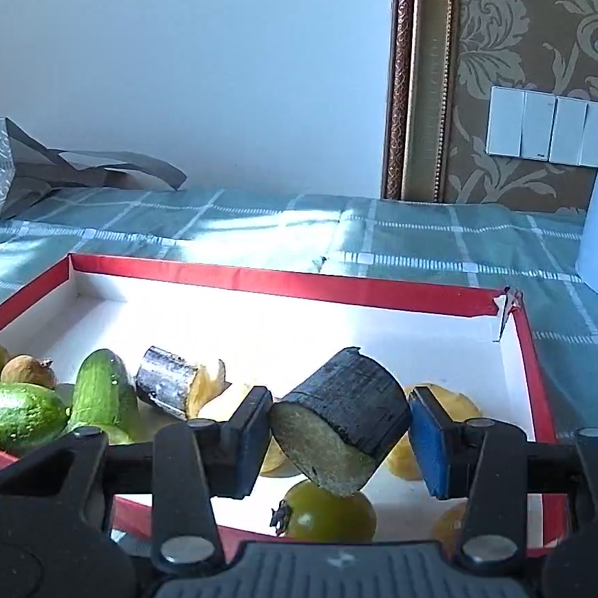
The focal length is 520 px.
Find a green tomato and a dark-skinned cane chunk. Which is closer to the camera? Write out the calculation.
Green tomato: at (327, 512), depth ≈ 16.9 cm
Dark-skinned cane chunk: at (344, 423), depth ≈ 12.1 cm
Comparison: 12.1 < 16.9
Answer: dark-skinned cane chunk
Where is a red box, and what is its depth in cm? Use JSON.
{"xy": [523, 354], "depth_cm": 26.7}
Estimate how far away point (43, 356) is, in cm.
28.5
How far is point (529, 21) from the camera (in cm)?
56.8
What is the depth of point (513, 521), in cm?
6.2
